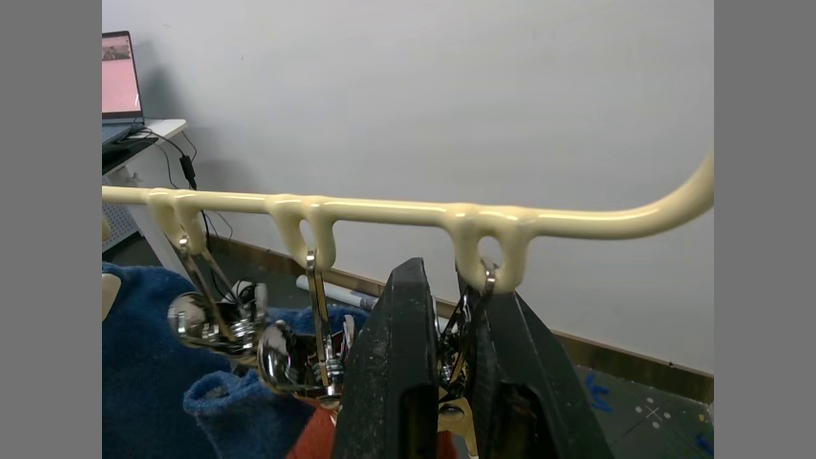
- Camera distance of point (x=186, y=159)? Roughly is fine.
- It's about 0.94 m away.
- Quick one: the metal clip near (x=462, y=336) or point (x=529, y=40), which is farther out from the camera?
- Point (x=529, y=40) is the more distant one.
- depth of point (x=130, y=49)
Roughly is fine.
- Approximately 0.95 m.
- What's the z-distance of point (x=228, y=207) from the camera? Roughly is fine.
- Around 0.08 m.
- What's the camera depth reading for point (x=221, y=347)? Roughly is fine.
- It's 0.10 m away.
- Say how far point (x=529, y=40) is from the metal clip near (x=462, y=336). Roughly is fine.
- Approximately 0.71 m.
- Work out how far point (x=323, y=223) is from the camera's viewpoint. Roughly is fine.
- It's roughly 0.07 m from the lens.
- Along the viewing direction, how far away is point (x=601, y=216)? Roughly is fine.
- 0.06 m.
